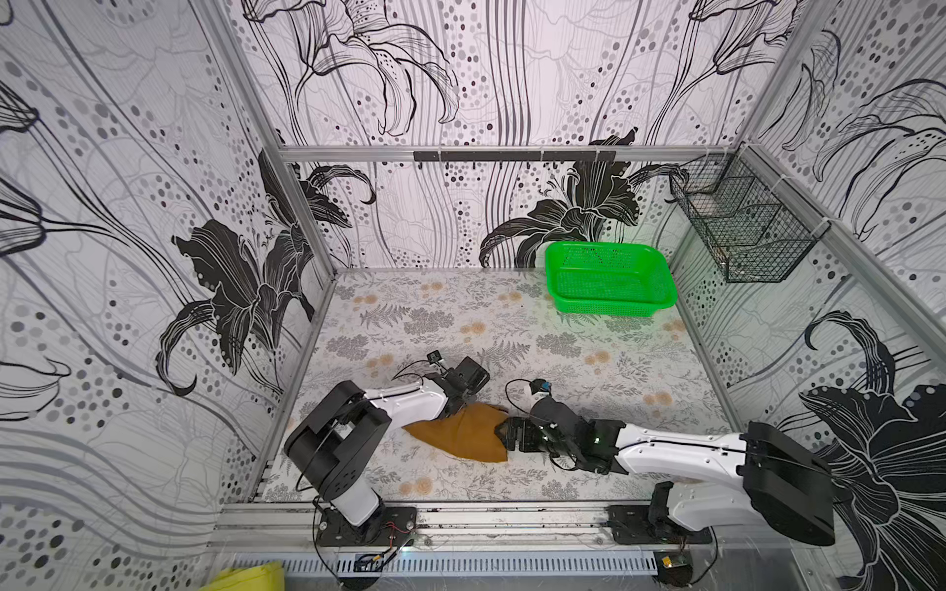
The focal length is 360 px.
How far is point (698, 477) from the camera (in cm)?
50.1
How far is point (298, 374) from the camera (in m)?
1.05
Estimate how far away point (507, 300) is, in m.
1.16
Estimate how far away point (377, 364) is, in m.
1.01
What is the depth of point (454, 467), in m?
0.84
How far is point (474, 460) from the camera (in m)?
0.84
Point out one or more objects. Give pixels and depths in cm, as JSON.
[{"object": "green plastic basket", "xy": [600, 278], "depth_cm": 121.4}]
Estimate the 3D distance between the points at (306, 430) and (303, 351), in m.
0.69
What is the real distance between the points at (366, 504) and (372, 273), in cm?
78.3
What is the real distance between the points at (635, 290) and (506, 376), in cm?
53.4
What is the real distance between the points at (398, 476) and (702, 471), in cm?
61.8
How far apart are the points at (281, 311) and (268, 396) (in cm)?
22.7
